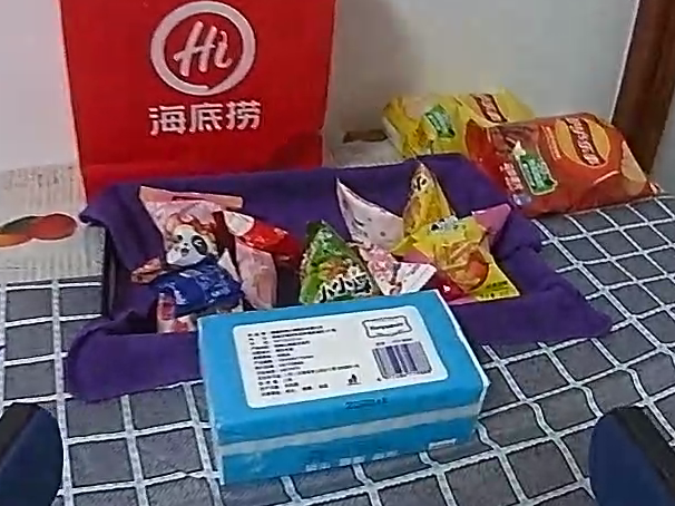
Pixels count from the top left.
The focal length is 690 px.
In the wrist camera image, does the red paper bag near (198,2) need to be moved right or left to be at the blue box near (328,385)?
Right
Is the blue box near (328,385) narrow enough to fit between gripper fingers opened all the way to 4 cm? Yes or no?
No
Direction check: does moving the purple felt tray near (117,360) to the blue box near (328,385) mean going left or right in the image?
Right
